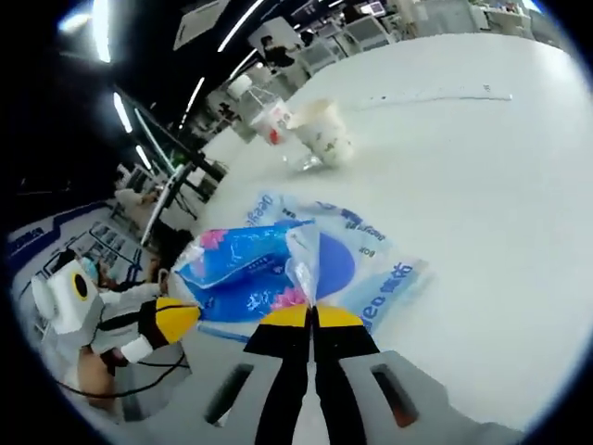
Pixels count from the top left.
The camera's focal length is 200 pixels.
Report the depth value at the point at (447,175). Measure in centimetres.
15 centimetres
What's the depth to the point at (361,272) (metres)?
0.14 metres
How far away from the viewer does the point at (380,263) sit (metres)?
0.14 metres
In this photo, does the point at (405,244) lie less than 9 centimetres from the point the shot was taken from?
no
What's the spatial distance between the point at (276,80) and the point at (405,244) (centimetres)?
440 centimetres
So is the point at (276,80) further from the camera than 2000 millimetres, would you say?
yes
